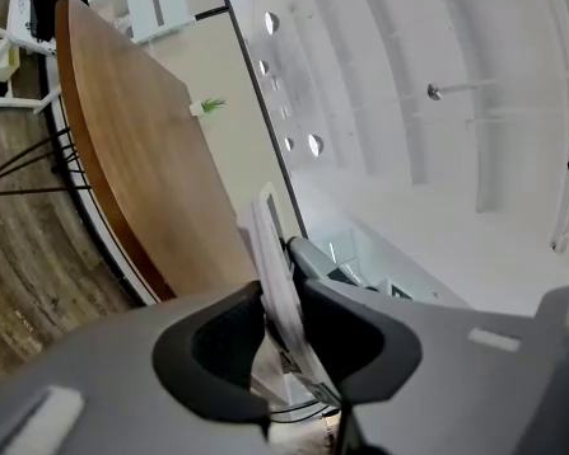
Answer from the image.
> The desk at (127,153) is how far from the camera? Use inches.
8.8
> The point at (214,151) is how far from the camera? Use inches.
27.8
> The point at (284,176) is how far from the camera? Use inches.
31.5
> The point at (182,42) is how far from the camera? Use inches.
19.2
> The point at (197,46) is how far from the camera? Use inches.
20.0
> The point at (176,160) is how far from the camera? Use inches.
15.3
